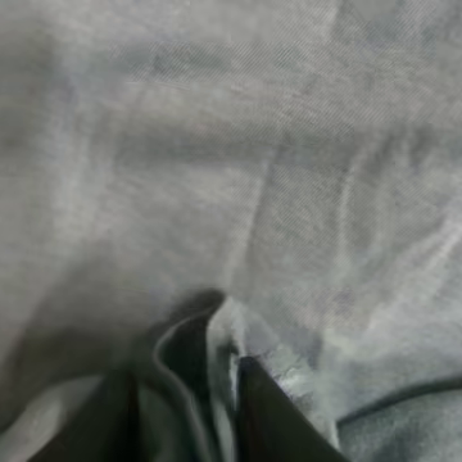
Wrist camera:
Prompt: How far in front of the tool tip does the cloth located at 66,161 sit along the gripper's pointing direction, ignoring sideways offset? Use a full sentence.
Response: The gripper's remaining advance to be level with the cloth located at 66,161 is 28 millimeters.

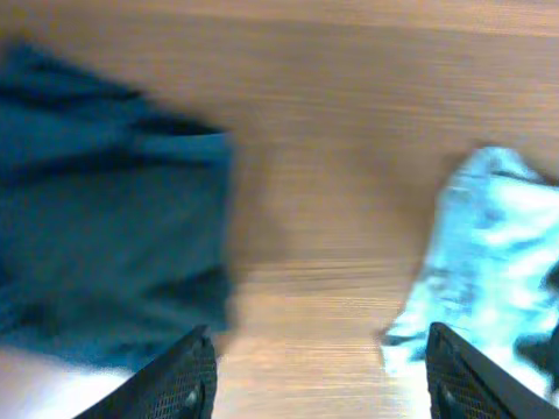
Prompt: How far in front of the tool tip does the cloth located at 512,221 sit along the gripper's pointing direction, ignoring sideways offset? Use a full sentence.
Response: The gripper's remaining advance to be level with the cloth located at 512,221 is 281 millimeters.

